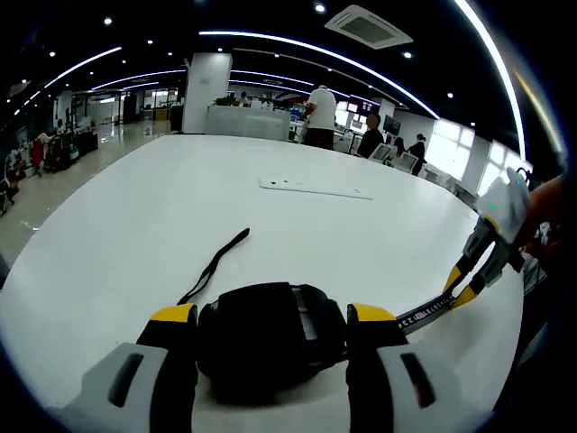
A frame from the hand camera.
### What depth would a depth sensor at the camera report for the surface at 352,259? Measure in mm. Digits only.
242

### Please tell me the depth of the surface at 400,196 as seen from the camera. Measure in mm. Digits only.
563

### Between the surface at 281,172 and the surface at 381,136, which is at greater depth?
surface at 381,136

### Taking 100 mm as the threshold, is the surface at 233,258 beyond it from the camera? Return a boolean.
true

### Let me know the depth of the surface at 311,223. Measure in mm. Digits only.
302

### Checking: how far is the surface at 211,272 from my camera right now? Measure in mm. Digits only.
180

